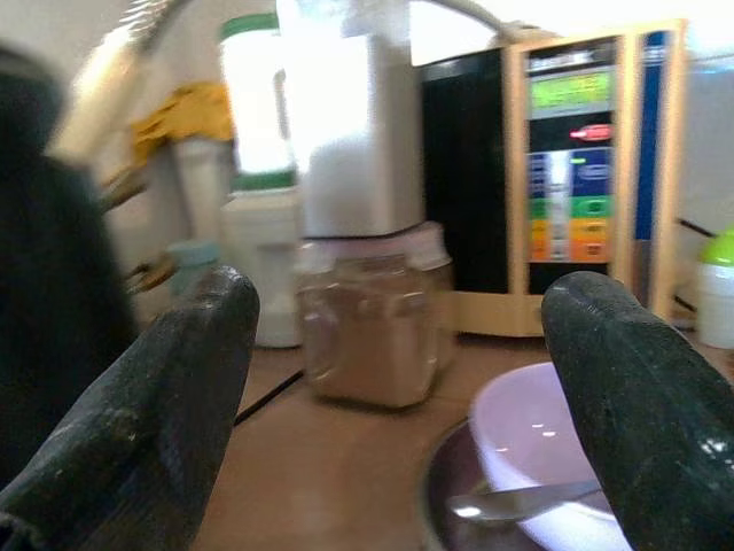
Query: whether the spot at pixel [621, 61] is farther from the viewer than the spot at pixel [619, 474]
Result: yes
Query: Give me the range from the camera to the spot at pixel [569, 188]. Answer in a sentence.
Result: Seen from the camera, the spot at pixel [569, 188] lies at a depth of 40.4 cm.
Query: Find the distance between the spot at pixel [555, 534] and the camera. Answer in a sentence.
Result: From where the picture was taken, the spot at pixel [555, 534] is about 19.9 cm away.
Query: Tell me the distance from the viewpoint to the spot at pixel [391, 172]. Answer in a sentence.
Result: The distance between the lens and the spot at pixel [391, 172] is 34.8 cm.
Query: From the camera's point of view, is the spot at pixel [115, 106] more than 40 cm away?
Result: no
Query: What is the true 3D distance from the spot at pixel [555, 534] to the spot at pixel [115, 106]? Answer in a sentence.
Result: The direct distance between the spot at pixel [555, 534] and the spot at pixel [115, 106] works out to 25.0 cm.
